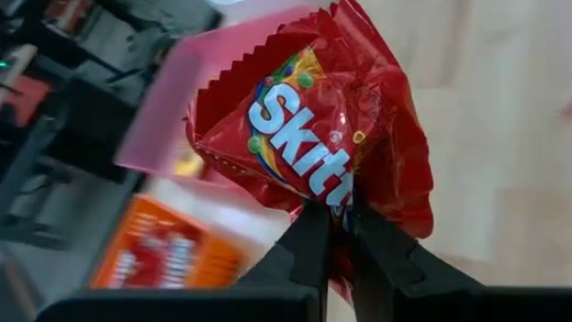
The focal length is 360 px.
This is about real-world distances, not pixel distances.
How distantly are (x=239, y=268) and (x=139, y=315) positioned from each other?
12.09 inches

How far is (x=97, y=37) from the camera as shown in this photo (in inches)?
170.38

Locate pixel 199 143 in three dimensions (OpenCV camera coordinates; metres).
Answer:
(-0.025, -0.005, 0.105)

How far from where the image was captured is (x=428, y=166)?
0.106 meters

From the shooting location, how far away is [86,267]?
8.085ft

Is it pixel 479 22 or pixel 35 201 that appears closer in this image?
pixel 479 22

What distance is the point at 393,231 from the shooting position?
0.081 m

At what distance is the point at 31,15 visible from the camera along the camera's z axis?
283.0 centimetres

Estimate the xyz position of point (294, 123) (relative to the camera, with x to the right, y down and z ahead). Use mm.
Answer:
(2, -10, 96)

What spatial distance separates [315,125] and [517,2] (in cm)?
26.4

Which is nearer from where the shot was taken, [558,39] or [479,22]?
[558,39]

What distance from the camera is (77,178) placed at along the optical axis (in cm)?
330.0

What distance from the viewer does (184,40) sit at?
47.1cm

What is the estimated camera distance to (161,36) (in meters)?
3.301

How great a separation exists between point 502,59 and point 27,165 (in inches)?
117.48

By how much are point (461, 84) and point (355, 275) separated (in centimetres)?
23.3

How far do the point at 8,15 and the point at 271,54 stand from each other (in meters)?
3.579

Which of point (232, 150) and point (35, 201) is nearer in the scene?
point (232, 150)

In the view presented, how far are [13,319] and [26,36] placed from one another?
7.171 ft

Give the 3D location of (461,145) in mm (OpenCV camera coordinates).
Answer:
(124, -11, 245)

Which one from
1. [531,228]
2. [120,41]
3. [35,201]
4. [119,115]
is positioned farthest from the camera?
[120,41]

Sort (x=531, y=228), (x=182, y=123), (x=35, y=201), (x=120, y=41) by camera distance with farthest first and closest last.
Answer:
(x=120, y=41) > (x=35, y=201) > (x=182, y=123) > (x=531, y=228)

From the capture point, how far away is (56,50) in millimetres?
2989
